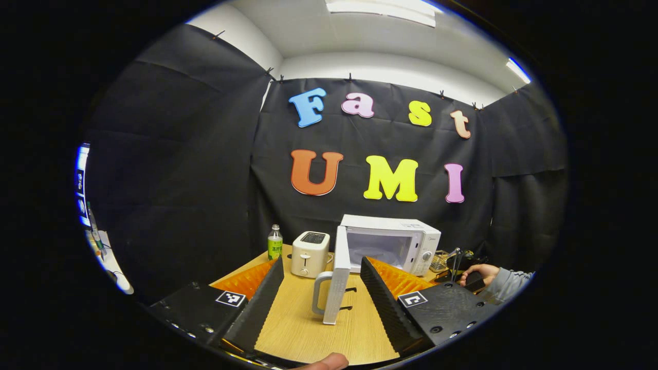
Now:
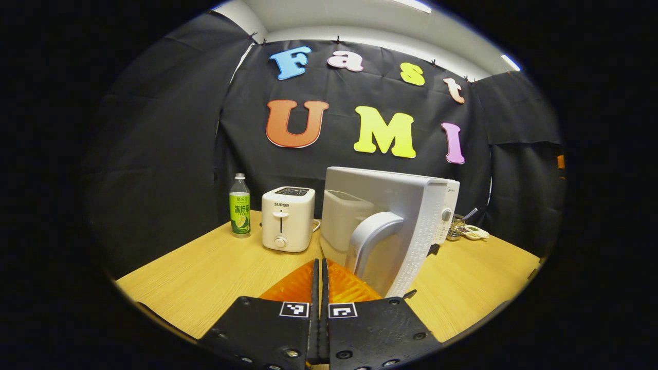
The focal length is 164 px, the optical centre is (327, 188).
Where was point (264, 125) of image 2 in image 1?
[289, 173]
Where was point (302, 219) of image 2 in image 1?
[319, 259]
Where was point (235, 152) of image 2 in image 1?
[265, 196]
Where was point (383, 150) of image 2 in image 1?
[389, 196]
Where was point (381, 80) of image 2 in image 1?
[390, 125]
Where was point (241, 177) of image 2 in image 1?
[276, 227]
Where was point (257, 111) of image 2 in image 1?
[282, 159]
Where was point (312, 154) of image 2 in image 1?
[329, 200]
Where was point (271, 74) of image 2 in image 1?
[292, 119]
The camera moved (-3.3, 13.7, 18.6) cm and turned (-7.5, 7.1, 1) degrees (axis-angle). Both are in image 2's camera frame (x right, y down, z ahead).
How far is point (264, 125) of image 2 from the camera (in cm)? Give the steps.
Match in image 1: (289, 173)
Lens distortion: too large to triangulate
Depth by eye ~ 72.7 cm
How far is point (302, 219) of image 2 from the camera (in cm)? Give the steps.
Match in image 1: (319, 259)
Lens distortion: too large to triangulate
Depth by eye ~ 37.4 cm
